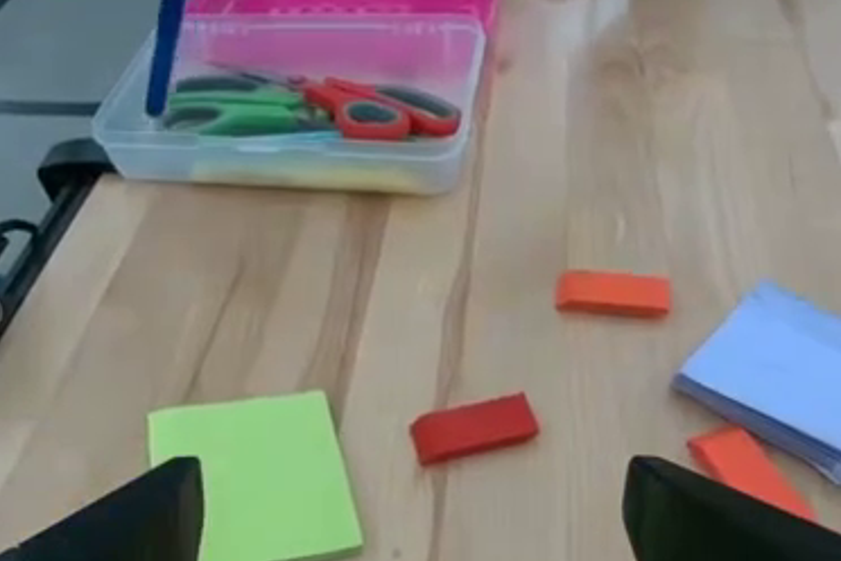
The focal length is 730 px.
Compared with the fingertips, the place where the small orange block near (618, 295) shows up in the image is higher.
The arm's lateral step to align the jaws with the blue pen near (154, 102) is 0.122 meters to the left.
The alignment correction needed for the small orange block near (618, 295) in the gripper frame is 0.116 meters to the right and 0.034 meters down.
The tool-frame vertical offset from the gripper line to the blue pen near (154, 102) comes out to 0.046 meters up.
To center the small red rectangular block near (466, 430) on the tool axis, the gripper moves 0.040 meters to the right and 0.076 meters down.
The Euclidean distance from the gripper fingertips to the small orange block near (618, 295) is 0.258 meters.
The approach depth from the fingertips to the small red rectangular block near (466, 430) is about 0.174 meters.
